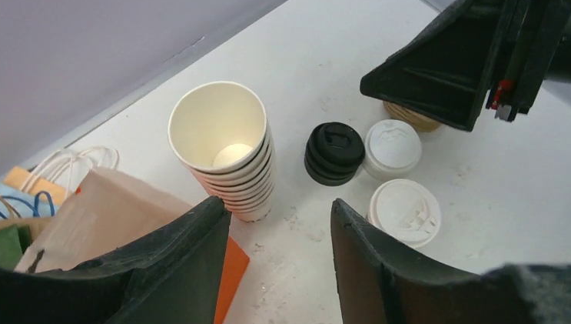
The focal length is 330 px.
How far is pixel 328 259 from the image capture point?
0.497 m

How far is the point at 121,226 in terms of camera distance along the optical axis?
28.0cm

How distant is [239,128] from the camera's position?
35.0cm

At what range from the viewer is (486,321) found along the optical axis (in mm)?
35

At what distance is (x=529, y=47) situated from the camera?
0.163 meters

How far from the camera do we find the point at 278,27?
0.671 metres

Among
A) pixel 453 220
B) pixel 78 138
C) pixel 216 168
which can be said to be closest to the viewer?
pixel 216 168

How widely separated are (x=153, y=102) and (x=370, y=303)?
0.610 metres

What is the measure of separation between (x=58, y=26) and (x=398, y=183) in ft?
1.633

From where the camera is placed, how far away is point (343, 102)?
60.1 centimetres

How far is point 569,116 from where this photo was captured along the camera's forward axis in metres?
0.586

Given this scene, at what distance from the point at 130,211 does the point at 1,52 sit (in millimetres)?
330

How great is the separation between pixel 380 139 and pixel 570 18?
0.361 meters

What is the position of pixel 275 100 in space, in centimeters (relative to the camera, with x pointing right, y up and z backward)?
(-1.8, 11.1, -60.5)

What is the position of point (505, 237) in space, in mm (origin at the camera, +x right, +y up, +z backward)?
(340, -117, -505)

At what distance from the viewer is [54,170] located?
0.551 m

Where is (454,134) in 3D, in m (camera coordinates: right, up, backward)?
(0.295, 0.048, -0.575)

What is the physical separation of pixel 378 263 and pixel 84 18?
54.1cm

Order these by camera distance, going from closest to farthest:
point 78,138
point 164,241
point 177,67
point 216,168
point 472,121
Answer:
point 164,241, point 472,121, point 216,168, point 78,138, point 177,67

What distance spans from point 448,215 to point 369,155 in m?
0.159

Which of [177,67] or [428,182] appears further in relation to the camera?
[177,67]

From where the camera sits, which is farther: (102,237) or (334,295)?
(334,295)
